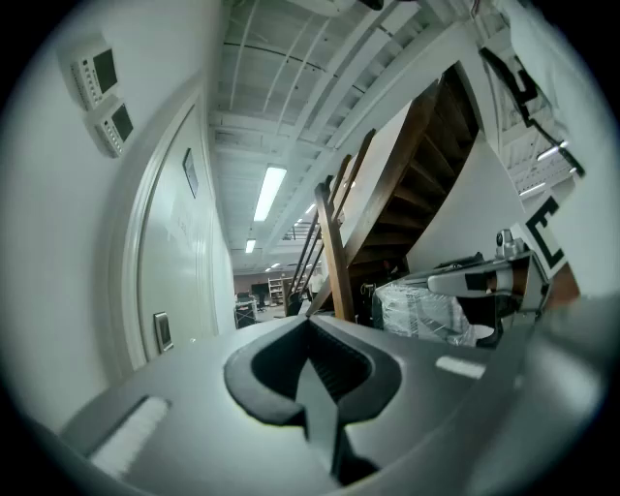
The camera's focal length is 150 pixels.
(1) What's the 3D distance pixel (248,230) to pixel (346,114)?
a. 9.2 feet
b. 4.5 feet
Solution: a. 9.2 feet
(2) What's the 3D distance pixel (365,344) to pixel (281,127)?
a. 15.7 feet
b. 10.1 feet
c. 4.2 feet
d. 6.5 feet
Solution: c. 4.2 feet
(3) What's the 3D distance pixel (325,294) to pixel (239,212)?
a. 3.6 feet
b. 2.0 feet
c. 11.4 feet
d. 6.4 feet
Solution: d. 6.4 feet
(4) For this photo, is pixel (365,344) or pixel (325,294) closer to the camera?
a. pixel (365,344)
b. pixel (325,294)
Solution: a. pixel (365,344)
